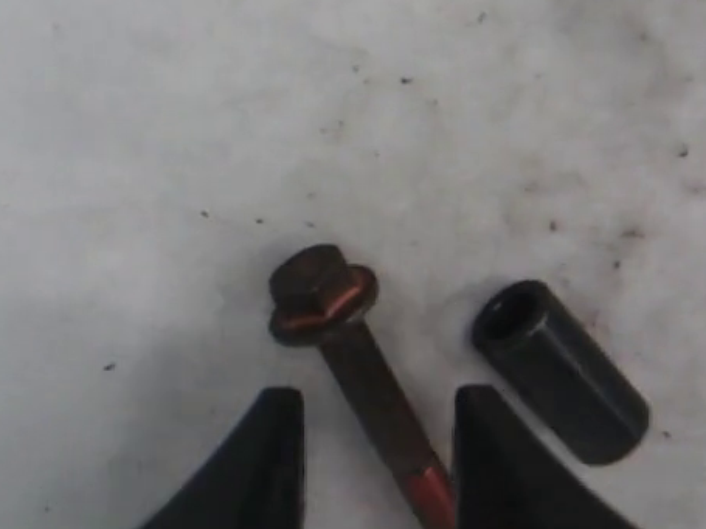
Query: What depth would a depth sensor at the camera report for the single black sleeve located at (559, 376) (inches)? Just the number.
Result: 5.3
Query: between the point at (45, 235) and the point at (674, 432) which is further from camera
Result: point at (674, 432)
Query: Under 3 inches from the camera, the single loose bolt located at (351, 343)?
Result: nope
Query: What depth would a depth sensor at the camera report for the point at (231, 157) (inches)? Just the number.
Result: 5.1
Query: Distance of the point at (317, 219) from the lens (inches)? Just the number.
Result: 5.3
Query: I'd like the distance from the camera to the point at (593, 115). Give it in inches. Just the number.
Result: 5.3
Query: Let me know whether the point at (660, 27) is farther from the camera than 12 inches.
Result: nope
